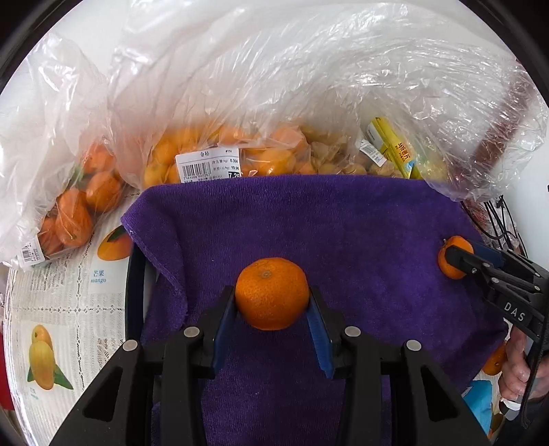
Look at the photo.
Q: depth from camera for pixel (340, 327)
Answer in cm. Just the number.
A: 7.8
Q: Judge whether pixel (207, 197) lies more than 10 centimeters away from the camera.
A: Yes
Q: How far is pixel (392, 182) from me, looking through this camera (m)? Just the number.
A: 0.177
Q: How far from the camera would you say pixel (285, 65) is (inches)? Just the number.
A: 3.6
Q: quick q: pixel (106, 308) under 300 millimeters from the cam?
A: Yes
